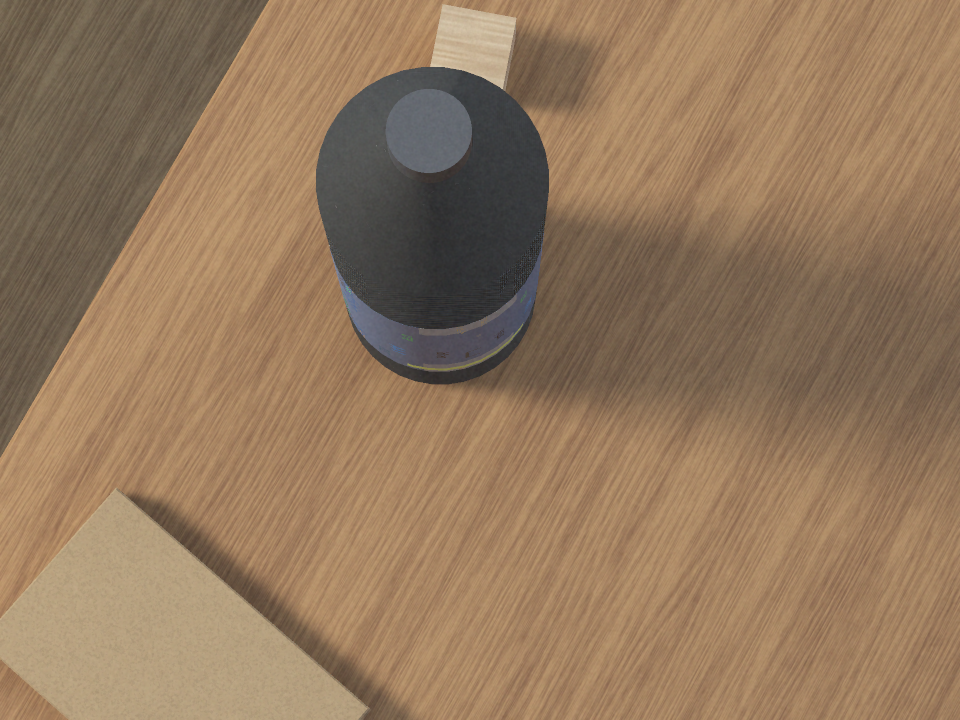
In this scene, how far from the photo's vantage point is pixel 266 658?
1196 millimetres

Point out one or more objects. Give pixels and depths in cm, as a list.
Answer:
- cube [475, 43]: 122.5 cm

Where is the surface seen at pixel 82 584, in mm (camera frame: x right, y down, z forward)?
(-177, 100, 1200)

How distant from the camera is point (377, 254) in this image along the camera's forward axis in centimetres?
99.4

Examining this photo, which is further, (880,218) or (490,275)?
(880,218)

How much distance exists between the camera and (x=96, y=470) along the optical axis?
1229mm

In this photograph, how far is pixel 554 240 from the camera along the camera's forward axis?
4.087ft

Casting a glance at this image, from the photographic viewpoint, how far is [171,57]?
2008 millimetres

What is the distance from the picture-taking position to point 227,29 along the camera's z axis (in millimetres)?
2011

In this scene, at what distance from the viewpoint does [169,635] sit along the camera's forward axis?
1.197 metres

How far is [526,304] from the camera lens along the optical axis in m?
1.151

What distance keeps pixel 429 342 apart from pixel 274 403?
142 millimetres

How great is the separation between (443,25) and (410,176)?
29.5 centimetres

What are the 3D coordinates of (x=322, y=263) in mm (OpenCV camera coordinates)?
(-73, -45, 1244)

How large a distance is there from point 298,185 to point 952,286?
30.6cm

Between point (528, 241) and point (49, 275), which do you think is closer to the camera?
point (528, 241)

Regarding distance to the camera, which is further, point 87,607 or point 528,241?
point 87,607

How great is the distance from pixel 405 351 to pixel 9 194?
0.904 m
